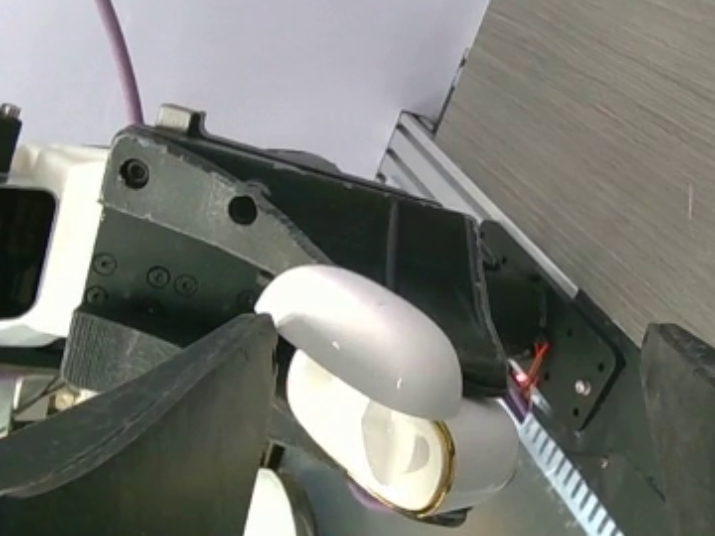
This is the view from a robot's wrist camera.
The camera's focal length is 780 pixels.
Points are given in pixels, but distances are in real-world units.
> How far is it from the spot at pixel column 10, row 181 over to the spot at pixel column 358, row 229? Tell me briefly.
Roughly 4.0 inches.
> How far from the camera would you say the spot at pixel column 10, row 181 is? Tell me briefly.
9.2 inches, roughly.
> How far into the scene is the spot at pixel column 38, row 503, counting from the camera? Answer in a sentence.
I'd say 2.9 inches.
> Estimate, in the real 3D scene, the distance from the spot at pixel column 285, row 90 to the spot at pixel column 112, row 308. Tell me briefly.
About 22.1 inches apart.
